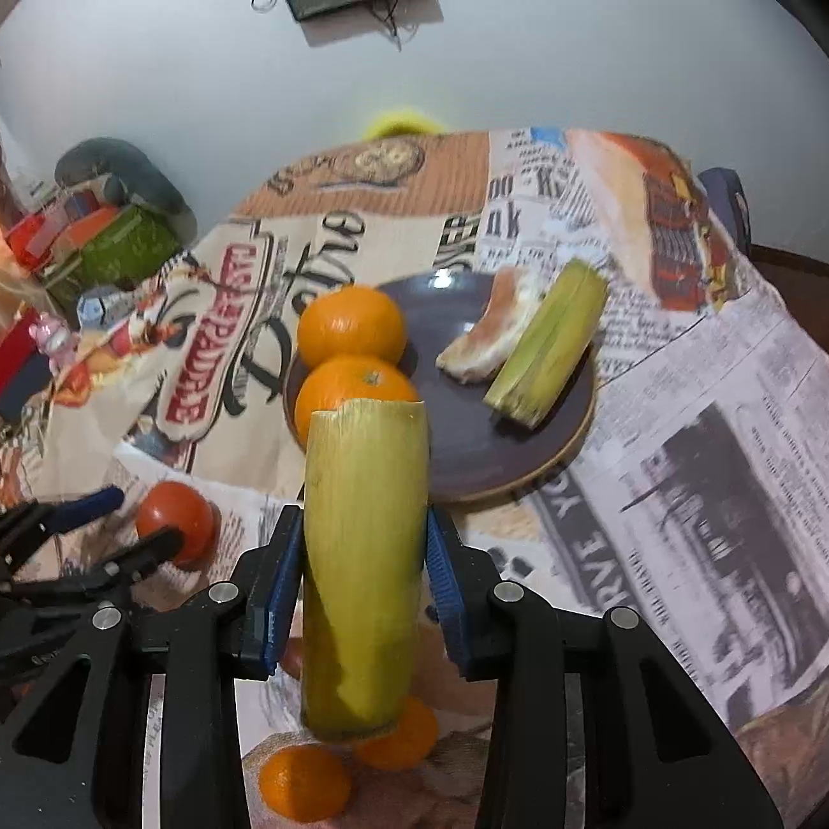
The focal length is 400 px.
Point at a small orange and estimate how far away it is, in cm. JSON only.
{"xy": [356, 317], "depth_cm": 22.1}
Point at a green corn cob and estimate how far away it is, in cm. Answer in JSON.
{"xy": [555, 340], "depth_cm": 18.4}
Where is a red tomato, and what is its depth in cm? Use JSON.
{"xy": [172, 505], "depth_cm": 20.3}
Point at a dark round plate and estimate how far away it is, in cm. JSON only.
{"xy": [484, 456], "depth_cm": 19.6}
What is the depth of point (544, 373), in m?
0.181
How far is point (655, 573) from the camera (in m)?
0.139
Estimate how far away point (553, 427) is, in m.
0.190
